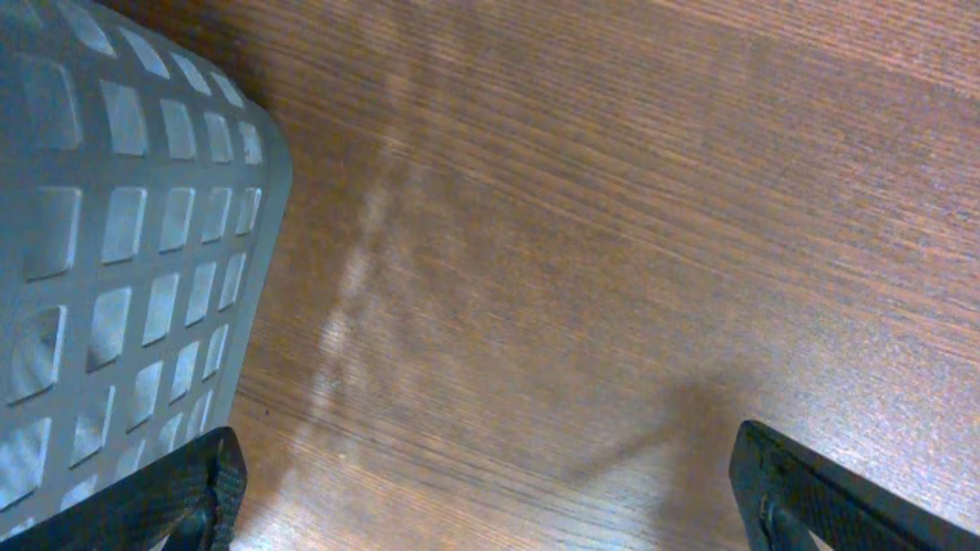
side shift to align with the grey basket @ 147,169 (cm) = left by 11
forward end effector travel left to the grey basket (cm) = 8
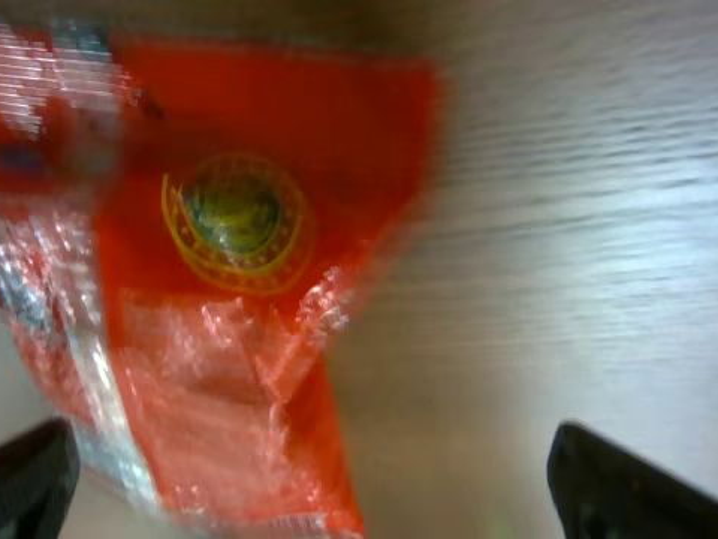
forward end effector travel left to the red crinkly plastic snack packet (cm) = 2
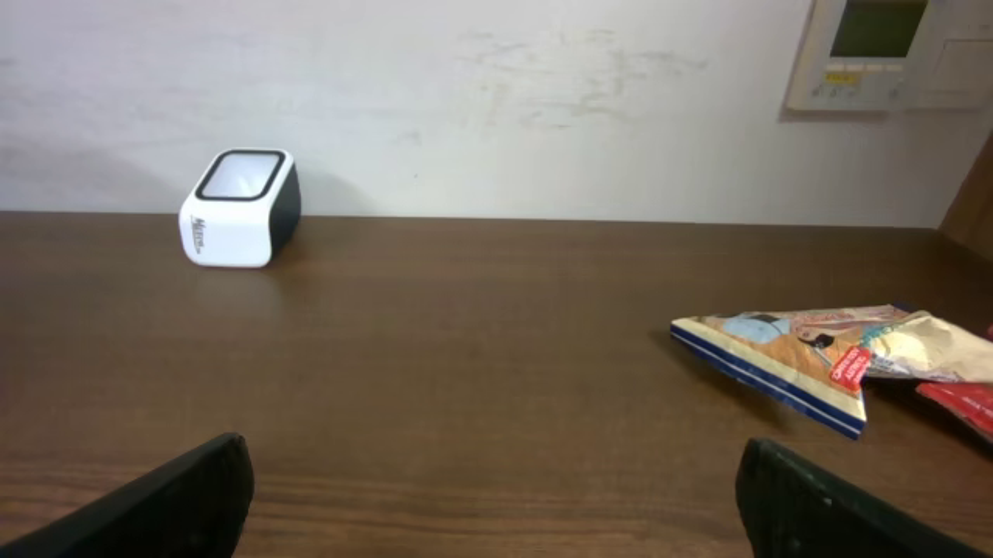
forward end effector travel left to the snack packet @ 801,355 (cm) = 19
